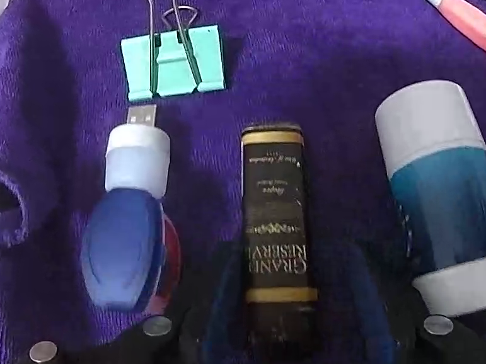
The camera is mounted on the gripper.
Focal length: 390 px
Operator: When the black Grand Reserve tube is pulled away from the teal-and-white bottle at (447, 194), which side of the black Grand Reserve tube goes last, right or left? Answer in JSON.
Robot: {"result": "right"}
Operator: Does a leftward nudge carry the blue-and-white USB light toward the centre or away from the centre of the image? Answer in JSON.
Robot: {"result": "away from the centre"}
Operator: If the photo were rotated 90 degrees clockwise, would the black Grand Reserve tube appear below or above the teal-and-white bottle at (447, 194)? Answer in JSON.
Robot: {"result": "above"}
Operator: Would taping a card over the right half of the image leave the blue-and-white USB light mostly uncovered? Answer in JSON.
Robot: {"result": "yes"}
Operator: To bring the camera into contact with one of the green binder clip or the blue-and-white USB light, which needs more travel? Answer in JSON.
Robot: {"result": "the green binder clip"}
